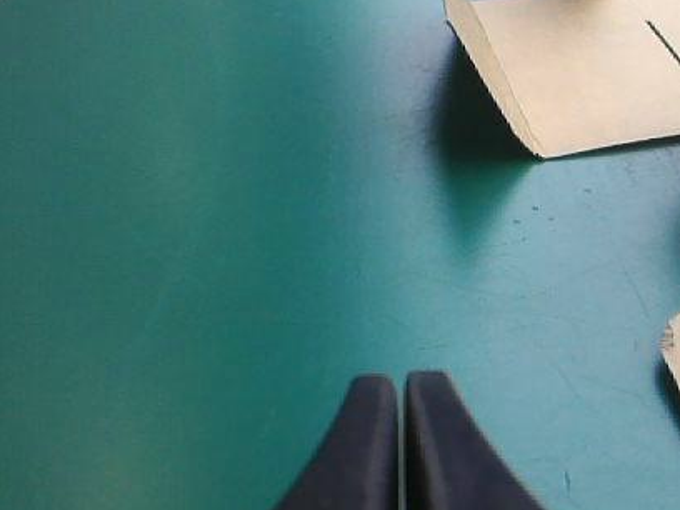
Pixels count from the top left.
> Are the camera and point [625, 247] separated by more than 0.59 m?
no
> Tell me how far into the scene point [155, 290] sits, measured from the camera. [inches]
Its depth is about 15.0 in.
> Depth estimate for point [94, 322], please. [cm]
Its depth is about 37.1 cm.
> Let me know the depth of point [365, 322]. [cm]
Around 35.4 cm.
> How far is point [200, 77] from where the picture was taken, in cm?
Depth: 51.6 cm.
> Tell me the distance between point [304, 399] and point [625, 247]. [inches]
About 6.4 in, straight-line.
